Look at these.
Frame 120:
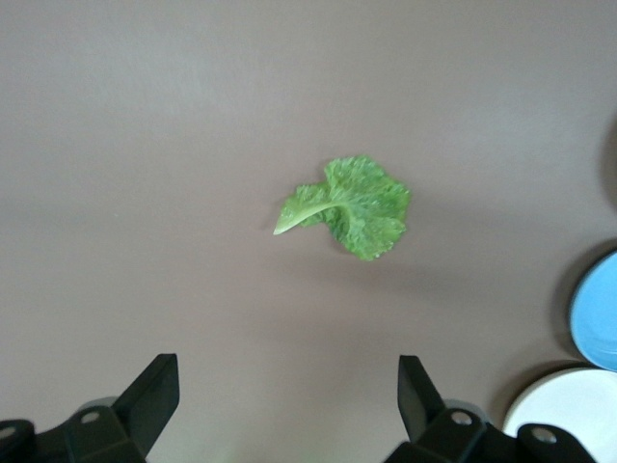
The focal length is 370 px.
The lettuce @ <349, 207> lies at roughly 466 millimeters from the camera.
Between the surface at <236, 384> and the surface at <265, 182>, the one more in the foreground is the surface at <265, 182>.
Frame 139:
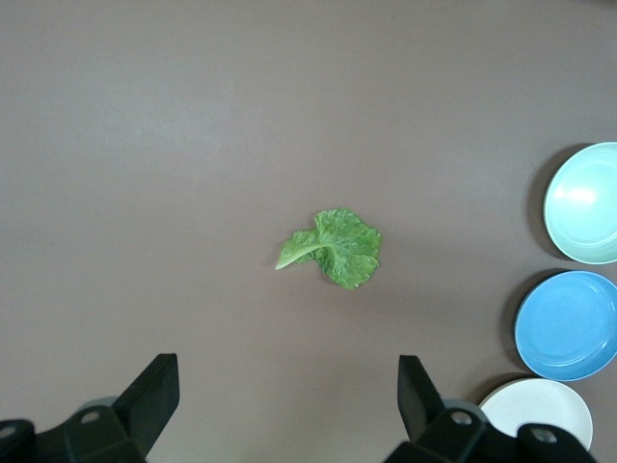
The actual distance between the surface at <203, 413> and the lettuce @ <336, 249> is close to 371 millimeters.
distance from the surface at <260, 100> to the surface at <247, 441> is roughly 579 millimeters
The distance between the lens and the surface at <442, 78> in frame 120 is 443 millimeters.
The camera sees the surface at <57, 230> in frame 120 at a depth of 475 millimeters.
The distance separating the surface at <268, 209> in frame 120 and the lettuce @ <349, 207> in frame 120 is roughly 103 millimeters.
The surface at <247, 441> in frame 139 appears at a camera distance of 659 millimeters.
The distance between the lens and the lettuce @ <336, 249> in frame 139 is 599 millimeters.
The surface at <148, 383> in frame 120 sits 125 millimeters from the camera.
